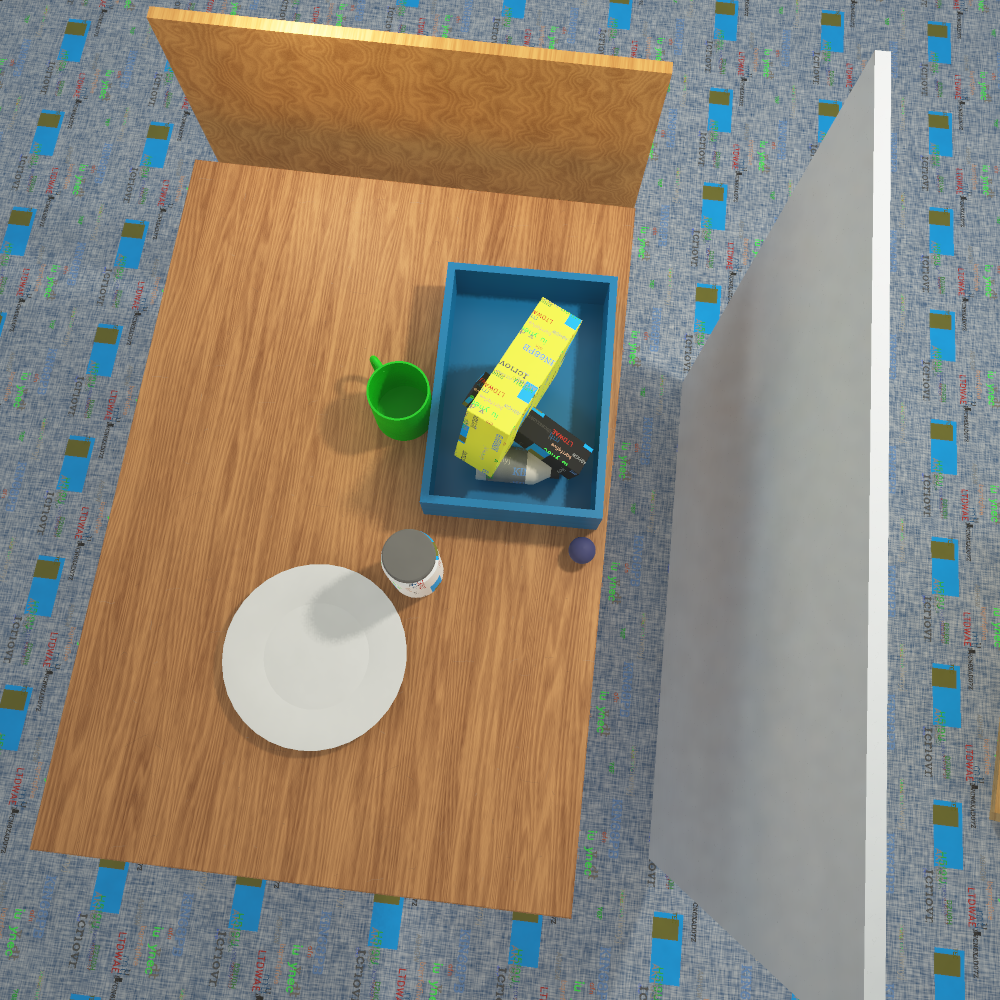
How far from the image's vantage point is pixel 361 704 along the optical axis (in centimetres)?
118.2

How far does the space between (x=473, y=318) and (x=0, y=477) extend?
4.469ft

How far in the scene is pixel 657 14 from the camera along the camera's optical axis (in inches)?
92.95

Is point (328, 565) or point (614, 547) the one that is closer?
point (328, 565)

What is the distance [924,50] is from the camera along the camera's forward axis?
233.9 cm

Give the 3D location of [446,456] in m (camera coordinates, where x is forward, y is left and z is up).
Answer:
(1.280, 0.082, 0.066)

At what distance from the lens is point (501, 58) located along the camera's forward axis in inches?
47.56

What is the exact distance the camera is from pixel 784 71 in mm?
2318

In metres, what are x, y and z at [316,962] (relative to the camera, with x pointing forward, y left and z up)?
(1.763, 0.386, -0.973)

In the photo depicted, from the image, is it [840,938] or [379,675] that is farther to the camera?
[379,675]

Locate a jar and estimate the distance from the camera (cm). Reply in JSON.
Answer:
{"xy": [412, 563], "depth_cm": 110.2}

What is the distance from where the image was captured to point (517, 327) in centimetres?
133.4

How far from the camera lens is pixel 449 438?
4.224ft

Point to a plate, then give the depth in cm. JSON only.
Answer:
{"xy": [314, 657], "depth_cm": 120.4}

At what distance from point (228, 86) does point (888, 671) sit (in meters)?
1.788

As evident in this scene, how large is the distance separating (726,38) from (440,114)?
1.412 m

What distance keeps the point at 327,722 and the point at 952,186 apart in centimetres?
212.8

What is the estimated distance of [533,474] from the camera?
1226mm

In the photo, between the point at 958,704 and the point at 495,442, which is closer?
the point at 495,442
